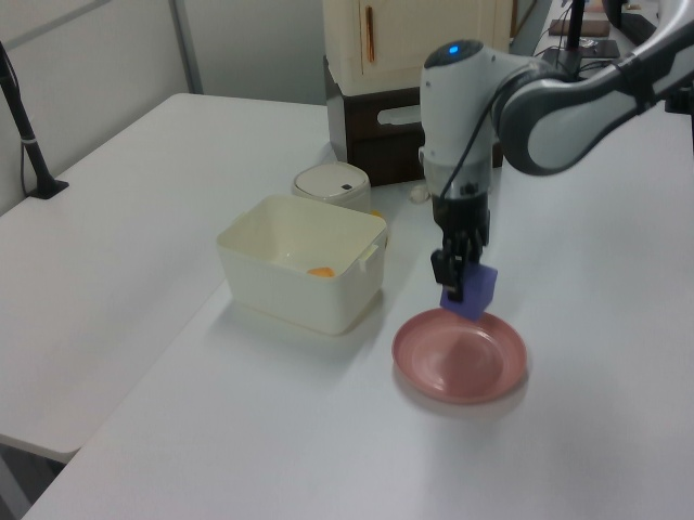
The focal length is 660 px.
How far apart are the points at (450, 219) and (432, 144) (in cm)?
10.8
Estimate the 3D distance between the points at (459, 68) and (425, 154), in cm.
12.5
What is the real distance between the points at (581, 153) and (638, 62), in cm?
10.7
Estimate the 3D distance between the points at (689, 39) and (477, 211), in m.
0.31
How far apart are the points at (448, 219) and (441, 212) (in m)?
0.01
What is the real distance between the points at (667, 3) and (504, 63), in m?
0.18
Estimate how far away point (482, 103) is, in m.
0.78
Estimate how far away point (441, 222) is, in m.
0.89
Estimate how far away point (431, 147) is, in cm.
83.0
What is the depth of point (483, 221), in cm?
88.6
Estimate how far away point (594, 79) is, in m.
0.71
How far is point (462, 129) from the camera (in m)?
0.79
